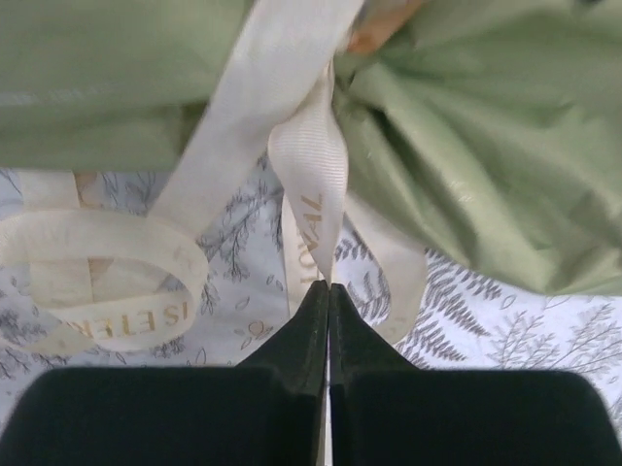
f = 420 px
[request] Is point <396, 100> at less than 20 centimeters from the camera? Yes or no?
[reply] yes
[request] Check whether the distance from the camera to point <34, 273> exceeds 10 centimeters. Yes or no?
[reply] yes
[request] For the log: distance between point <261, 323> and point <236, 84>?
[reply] 12.6 centimeters
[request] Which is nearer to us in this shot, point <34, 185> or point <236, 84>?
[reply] point <236, 84>
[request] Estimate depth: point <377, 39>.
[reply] 12.8 centimeters
